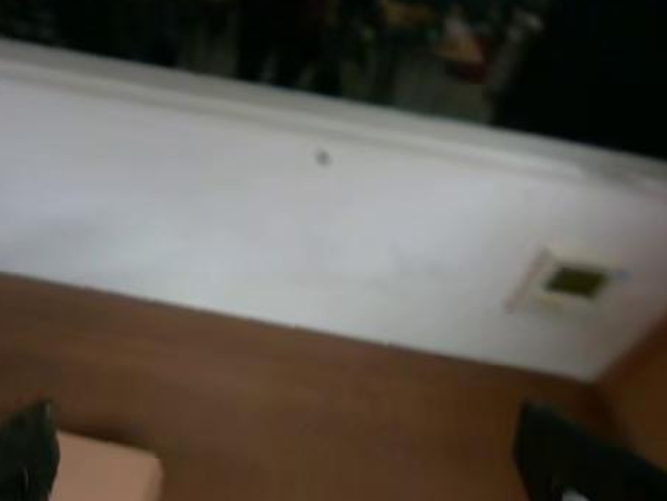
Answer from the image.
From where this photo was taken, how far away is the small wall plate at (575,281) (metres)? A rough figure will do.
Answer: 0.75 m, roughly.
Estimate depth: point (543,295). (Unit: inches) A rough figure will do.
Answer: 30 in.
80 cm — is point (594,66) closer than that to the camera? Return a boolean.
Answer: True
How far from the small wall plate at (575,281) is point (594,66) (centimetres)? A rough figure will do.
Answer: 31 cm
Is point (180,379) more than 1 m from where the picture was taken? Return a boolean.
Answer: False
